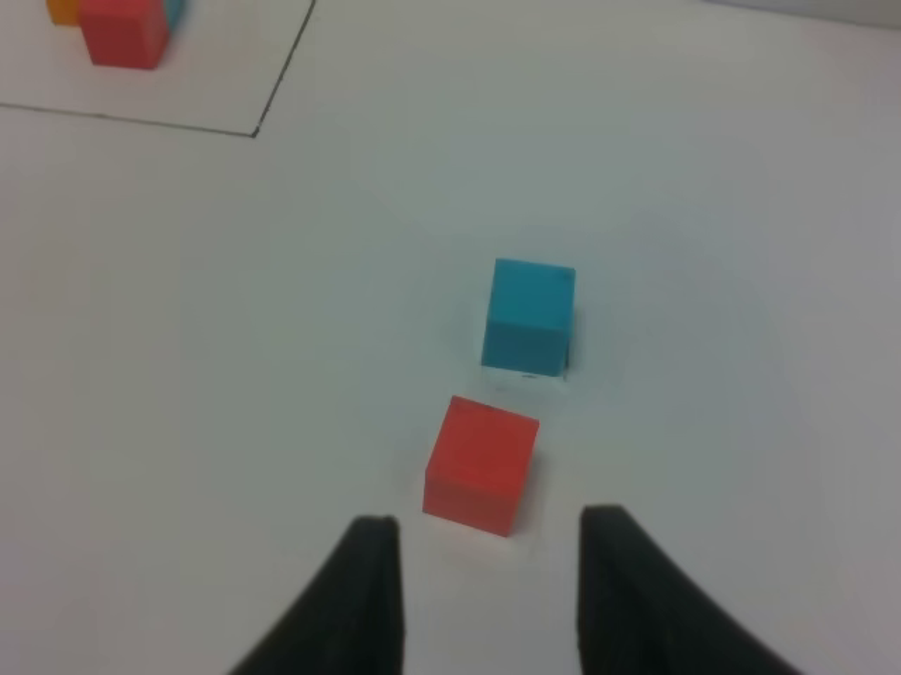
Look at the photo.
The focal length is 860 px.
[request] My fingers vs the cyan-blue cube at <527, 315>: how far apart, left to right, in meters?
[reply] Probably 0.041 meters right.
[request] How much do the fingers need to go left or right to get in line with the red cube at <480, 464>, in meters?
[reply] About 0.016 meters right, I think.
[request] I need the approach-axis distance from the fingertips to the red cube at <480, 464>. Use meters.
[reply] 0.214 meters or so.
